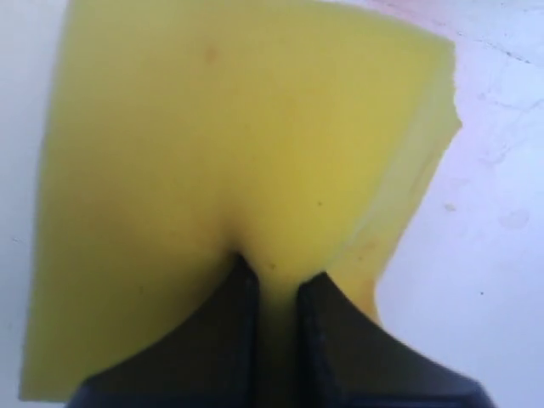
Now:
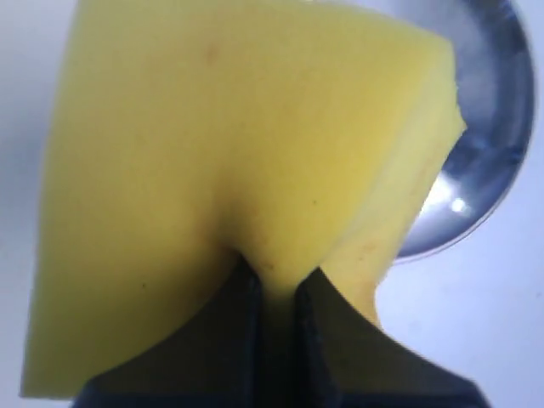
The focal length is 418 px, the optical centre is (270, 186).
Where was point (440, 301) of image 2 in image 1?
out of view
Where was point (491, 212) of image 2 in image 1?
out of view
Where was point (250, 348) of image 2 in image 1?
on the gripper
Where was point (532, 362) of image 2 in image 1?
out of view
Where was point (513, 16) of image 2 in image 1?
out of view
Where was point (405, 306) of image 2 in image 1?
out of view
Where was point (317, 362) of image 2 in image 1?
on the gripper
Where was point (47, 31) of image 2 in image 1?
out of view
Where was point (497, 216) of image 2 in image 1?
out of view
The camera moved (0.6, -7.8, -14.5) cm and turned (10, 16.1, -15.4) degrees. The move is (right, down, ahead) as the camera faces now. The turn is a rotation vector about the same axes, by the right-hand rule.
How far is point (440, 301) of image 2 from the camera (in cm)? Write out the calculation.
Same point in image 1: out of view, so can't triangulate
Estimated depth ~ 33.5 cm
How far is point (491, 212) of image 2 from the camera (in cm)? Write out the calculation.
Same point in image 1: out of view, so can't triangulate
Estimated depth ~ 33.4 cm
